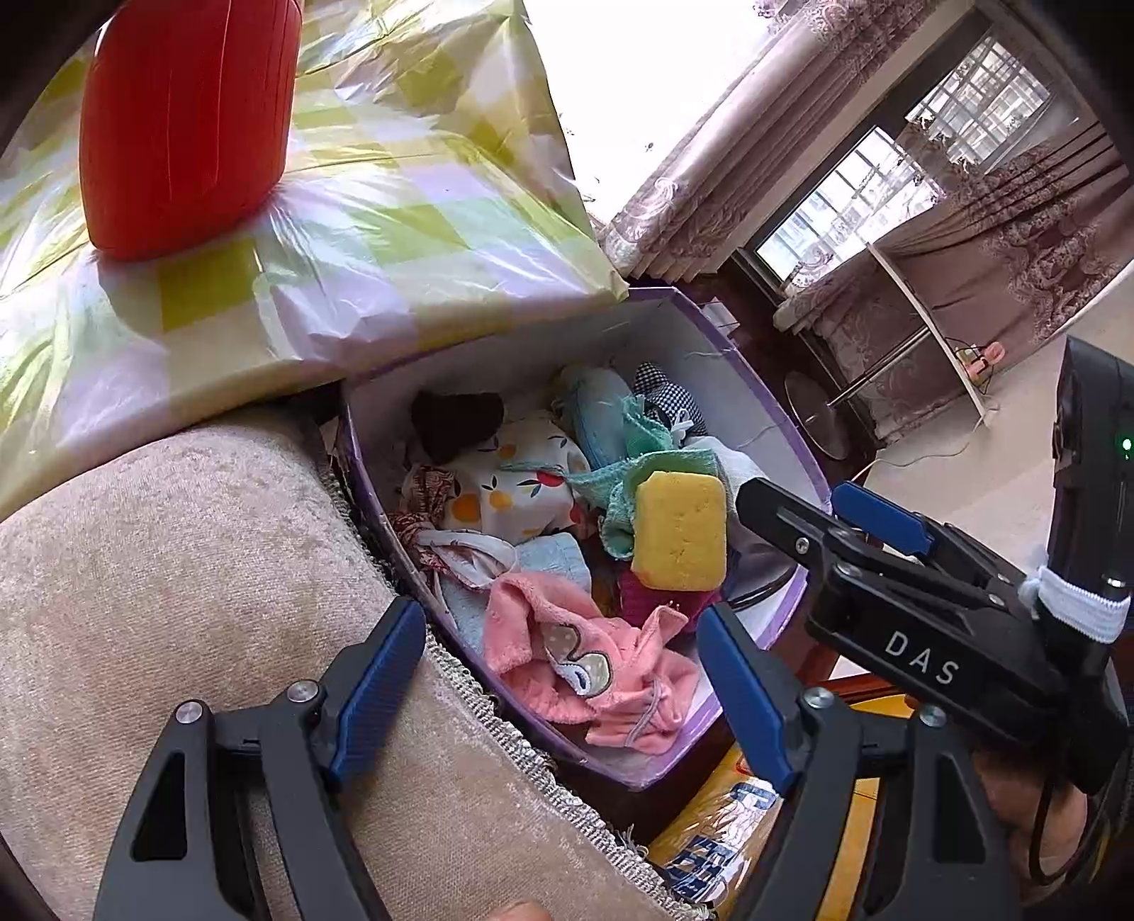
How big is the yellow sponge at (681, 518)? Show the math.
Actual size ≈ 6.7 cm
Opposite edges: (677, 590), (684, 472)
Apparent size = √((684 − 677)² + (590 − 472)²) = 118 px
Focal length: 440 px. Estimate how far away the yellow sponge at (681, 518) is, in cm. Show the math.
Distance from the camera = focal length × actual size / apparent size = 440 × 6.7 / 118 = 25.0 cm
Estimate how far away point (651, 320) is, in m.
0.373
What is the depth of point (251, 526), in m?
0.102
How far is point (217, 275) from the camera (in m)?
0.143
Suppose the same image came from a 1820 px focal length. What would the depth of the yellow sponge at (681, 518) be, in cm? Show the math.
Distance from the camera = focal length × actual size / apparent size = 1820 × 6.7 / 118 = 103.3 cm
